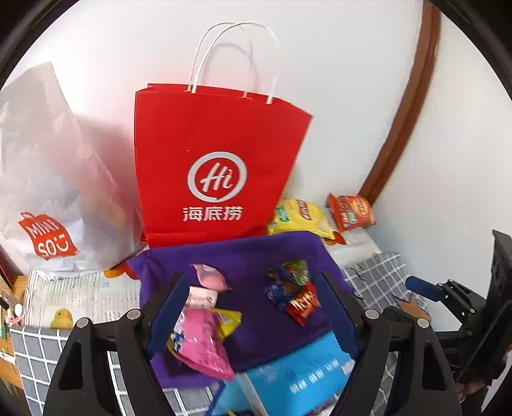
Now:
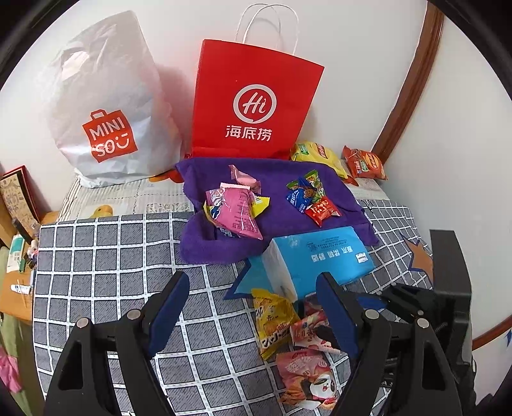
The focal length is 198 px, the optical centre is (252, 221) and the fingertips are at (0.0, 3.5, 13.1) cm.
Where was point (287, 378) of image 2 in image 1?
out of view
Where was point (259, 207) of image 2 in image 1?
[228, 328]
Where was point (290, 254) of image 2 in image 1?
[266, 391]
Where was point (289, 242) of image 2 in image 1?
[265, 377]
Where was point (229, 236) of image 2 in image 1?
[197, 371]
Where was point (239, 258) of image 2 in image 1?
[211, 383]
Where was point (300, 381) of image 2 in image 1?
out of view
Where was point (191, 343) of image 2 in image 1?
out of view
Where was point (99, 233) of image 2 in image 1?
[63, 349]
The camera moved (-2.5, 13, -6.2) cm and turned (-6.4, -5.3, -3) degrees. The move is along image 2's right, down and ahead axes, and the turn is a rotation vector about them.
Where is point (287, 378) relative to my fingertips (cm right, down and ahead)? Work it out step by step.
Same point in image 1: out of view, so can't triangulate
Estimated depth ≈ 16.0 cm
Right of the camera ≈ 3.7 cm
Down from the camera ≈ 16.9 cm
From the fingertips = (right, down, depth) - fingertips = (3.7, 16.9, 16.0) - (0.0, 3.5, 13.1) = (3.7, 13.4, 2.9) cm
Between the fingers? no
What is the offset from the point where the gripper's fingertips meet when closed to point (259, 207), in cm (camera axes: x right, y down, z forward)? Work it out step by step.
Same point in image 1: (228, 328)
Lens distortion: too large to triangulate
Estimated depth ≈ 30.5 cm
Right of the camera = (x - centre x) * depth / focal length = (259 - 252) * 30.5 / 198 = 1.1 cm
Down from the camera = (y - centre y) * depth / focal length = (207 - 221) * 30.5 / 198 = -2.2 cm
From the fingertips = (right, down, depth) - fingertips = (1.1, -2.2, 30.5) - (0.0, 3.5, 13.1) = (1.1, -5.7, 17.4) cm
Between the fingers? no
